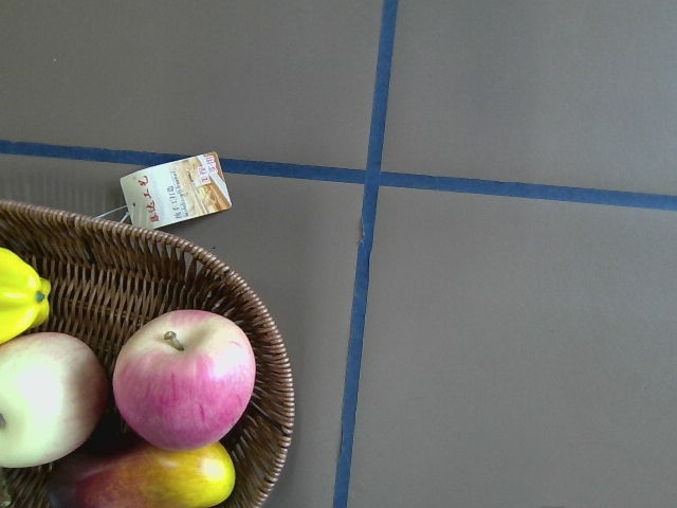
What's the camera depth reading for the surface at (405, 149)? Approximately 34.3 centimeters.
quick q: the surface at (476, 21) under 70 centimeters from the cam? Yes.
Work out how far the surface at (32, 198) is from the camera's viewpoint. Approximately 36.0 centimeters.
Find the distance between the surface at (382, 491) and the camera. Approximately 35.4 centimeters.
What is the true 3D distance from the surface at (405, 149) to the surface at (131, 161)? Approximately 19.7 centimeters.
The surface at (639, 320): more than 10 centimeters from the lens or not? Yes.
